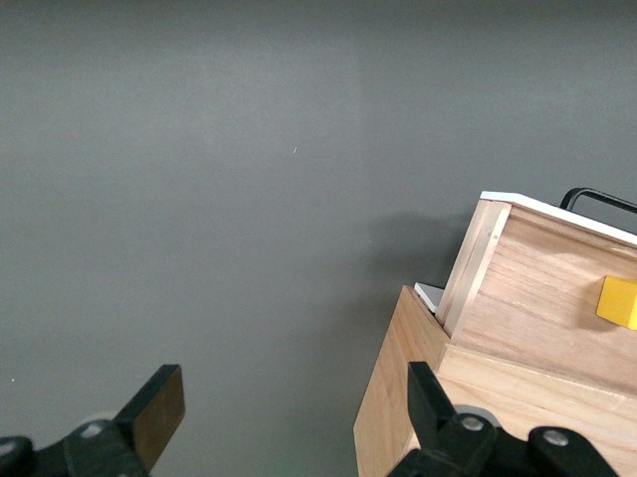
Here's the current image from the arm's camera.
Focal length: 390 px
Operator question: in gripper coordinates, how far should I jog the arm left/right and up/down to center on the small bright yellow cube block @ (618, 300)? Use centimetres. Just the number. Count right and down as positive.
(35, 3)
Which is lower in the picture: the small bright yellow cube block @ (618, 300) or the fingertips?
the fingertips
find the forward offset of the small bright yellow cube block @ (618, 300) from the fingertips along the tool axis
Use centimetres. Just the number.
27
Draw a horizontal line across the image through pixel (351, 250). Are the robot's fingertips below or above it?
below
